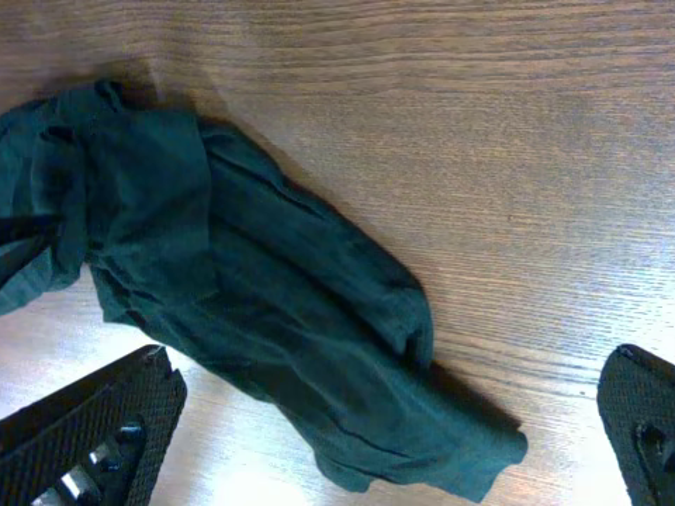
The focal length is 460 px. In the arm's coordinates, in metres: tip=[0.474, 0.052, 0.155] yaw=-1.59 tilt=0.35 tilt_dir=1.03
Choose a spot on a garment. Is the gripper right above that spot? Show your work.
Garment: at (238, 269)
Going straight down, the gripper lands at: (482, 242)
Offset right in the image ≈ -0.151 m
Offset up in the image ≈ -0.028 m
Image right, in the arm's axes = (cos(yaw), sin(yaw)) = (cos(-1.59), sin(-1.59)) = (-0.019, -1.000)
Image up, in the arm's axes = (-sin(yaw), cos(yaw)) = (1.000, -0.019)
Move = offset right · image right + offset up · image up = -0.151 · (-0.019, -1.000) + (-0.028) · (1.000, -0.019) = (-0.025, 0.152) m
Target = tip + move = (0.474, 0.052) + (-0.025, 0.152) = (0.449, 0.204) m
Distance to move = √((-0.025)² + 0.152²) = 0.154 m
Lined up (within 0.02 m)? 0.154 ≥ 0.02, so no
